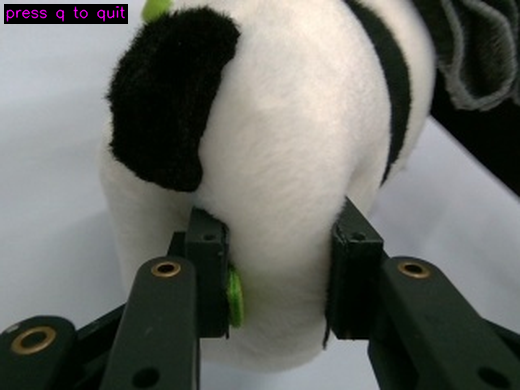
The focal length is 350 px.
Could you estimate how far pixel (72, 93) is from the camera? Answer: Roughly 22.4 centimetres
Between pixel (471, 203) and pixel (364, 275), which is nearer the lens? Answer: Pixel (364, 275)
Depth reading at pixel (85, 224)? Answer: Roughly 18.1 centimetres
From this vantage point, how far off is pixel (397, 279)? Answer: Roughly 6.9 centimetres
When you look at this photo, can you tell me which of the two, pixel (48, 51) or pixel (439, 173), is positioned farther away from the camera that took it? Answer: Pixel (439, 173)
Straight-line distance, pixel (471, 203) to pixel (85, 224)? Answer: Roughly 40.4 centimetres
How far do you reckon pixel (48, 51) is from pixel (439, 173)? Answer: Roughly 40.4 centimetres
